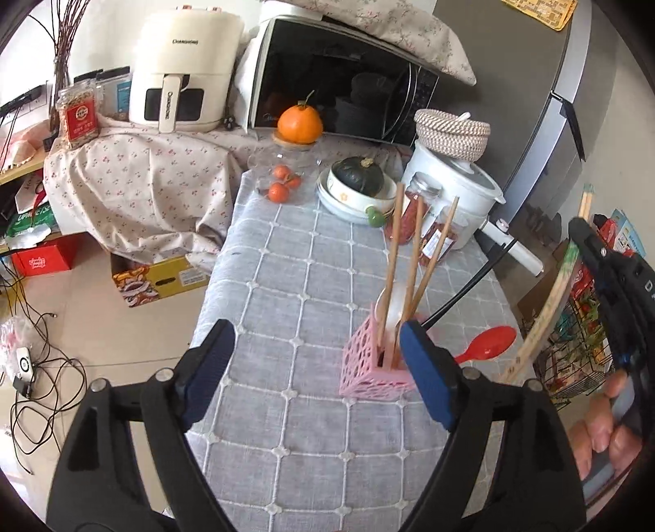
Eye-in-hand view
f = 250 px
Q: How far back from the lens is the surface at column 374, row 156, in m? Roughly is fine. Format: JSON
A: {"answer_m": 0.66}
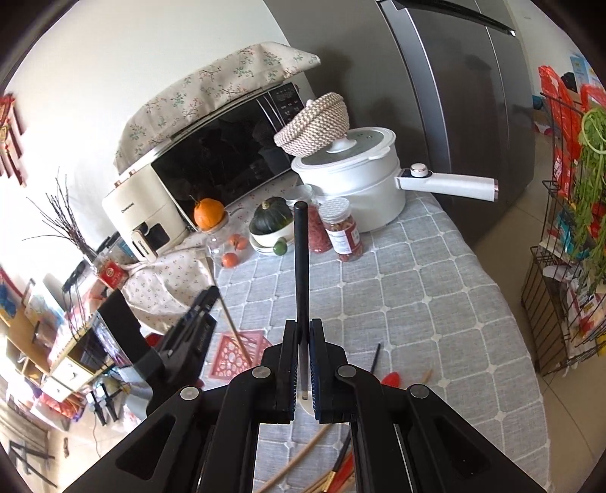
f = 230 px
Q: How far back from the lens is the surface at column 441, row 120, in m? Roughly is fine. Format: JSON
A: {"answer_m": 0.37}
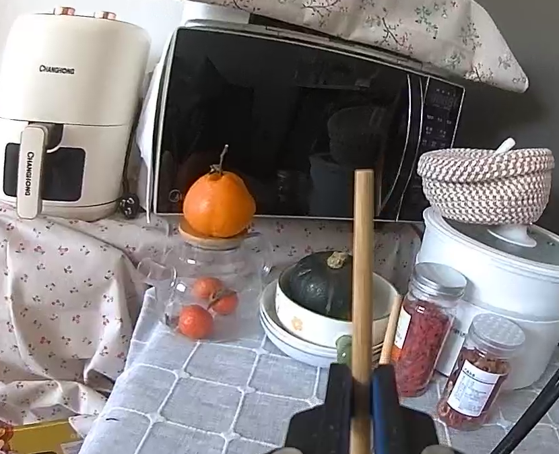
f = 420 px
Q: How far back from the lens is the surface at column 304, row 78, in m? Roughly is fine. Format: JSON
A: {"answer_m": 0.52}
